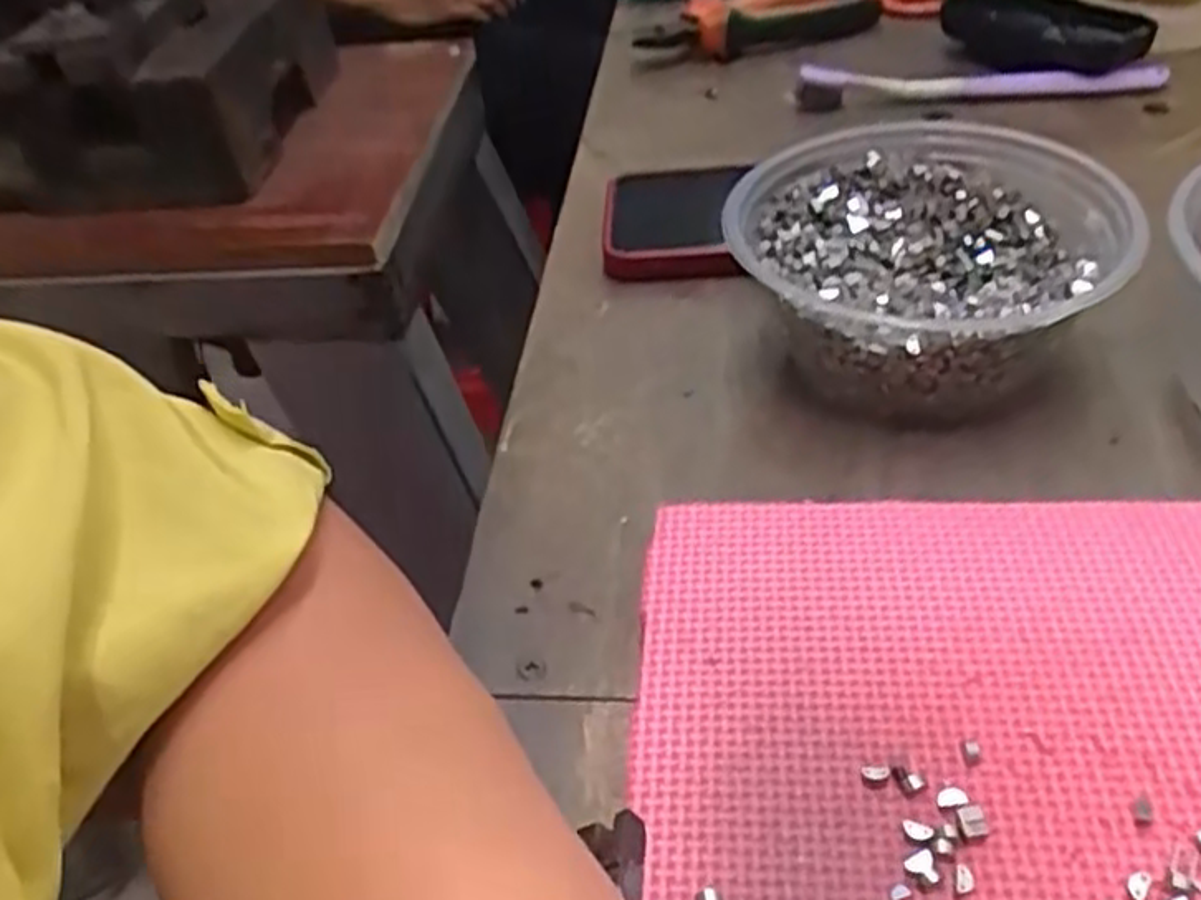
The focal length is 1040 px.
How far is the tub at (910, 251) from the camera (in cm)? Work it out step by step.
Edges: (722, 235), (1149, 235)
Real span parallel to the image plane ≈ 16.1 cm
Apparent span = 1149 − 722 = 427 px
Distance = focal length × real span / apparent span = 1040 × 16.1 / 427 = 39.2 cm
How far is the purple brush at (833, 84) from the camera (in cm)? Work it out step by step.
Edges: (795, 87), (1164, 87)
Real span parallel to the image plane ≈ 20.0 cm
Apparent span = 1164 − 795 = 369 px
Distance = focal length × real span / apparent span = 1040 × 20.0 / 369 = 56.4 cm
